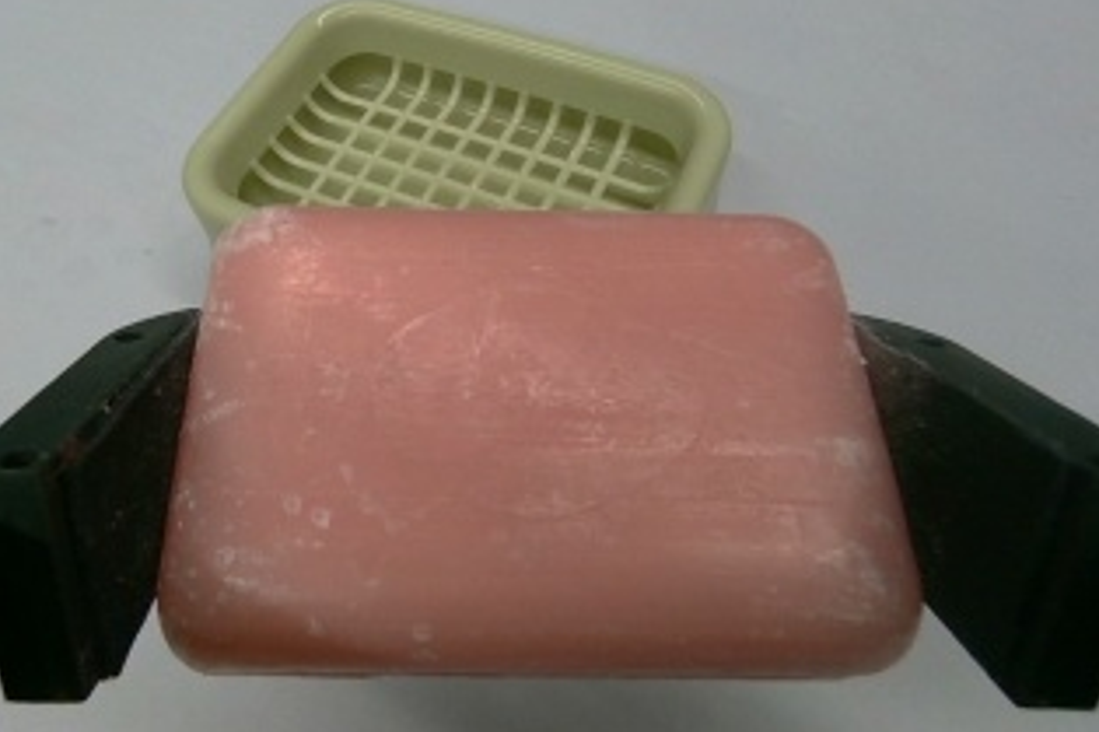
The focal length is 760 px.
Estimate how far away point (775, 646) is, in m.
0.069
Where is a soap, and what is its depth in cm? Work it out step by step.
Position in the image: (533, 471)
Opposite edges: (180, 443), (883, 443)
Apparent span = 883 - 180 = 703 px
Real span ~ 7.2 cm
Distance = focal length * real span / apparent span = 760 * 7.2 / 703 = 7.8 cm
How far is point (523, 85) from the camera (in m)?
0.203
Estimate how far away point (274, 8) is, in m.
0.266
